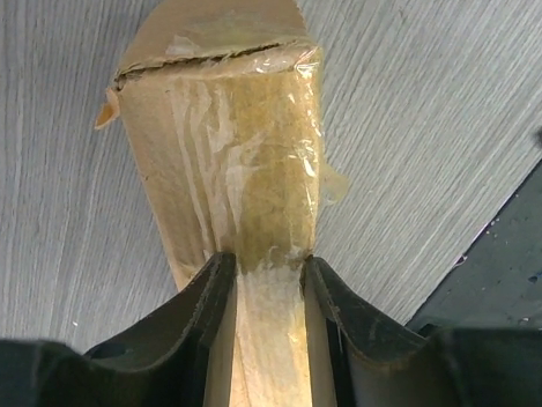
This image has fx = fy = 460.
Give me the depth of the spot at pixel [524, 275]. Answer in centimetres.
30.1
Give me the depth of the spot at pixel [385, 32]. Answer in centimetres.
20.1
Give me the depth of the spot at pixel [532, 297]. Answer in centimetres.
31.3
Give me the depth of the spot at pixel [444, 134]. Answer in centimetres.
23.4
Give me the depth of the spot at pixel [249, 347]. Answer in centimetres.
16.5
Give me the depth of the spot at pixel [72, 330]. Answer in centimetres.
29.4
